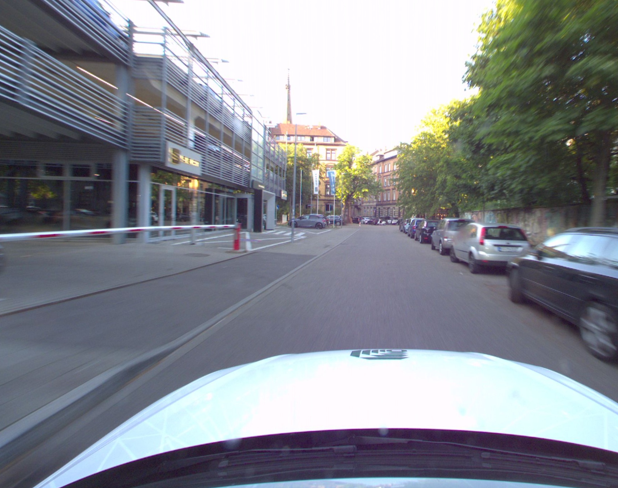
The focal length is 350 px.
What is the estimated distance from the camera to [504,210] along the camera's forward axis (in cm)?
1876

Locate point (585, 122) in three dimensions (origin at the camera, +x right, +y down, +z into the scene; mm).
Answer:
(5915, -2555, 6297)

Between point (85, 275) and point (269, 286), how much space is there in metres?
4.10

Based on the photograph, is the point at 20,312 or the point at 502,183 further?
the point at 502,183

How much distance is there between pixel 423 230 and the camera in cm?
2071

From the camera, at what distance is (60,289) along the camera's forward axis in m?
7.34

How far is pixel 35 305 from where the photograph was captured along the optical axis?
6136 mm

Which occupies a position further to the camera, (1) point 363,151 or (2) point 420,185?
(1) point 363,151

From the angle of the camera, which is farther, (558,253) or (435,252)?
(435,252)

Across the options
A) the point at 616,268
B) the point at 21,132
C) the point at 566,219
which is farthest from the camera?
the point at 21,132

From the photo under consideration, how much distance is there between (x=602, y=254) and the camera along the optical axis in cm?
357

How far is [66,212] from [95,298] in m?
11.1

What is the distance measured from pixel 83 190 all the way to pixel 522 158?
37.1 m

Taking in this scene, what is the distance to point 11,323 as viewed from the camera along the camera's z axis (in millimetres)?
5160

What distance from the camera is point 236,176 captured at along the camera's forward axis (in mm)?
24071

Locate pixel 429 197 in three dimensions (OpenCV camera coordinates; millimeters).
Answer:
(10983, -4170, 29758)

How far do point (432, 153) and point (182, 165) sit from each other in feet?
70.5

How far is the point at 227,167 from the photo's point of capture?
22388 millimetres

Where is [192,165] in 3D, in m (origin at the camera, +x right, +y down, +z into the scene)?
(-5.13, -3.63, 16.97)

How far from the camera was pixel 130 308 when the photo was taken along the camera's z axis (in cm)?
598

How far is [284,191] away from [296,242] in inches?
812

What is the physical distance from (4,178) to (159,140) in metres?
6.18

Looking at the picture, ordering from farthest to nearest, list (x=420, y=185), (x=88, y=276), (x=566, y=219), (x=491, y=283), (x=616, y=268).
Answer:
(x=420, y=185), (x=566, y=219), (x=88, y=276), (x=491, y=283), (x=616, y=268)
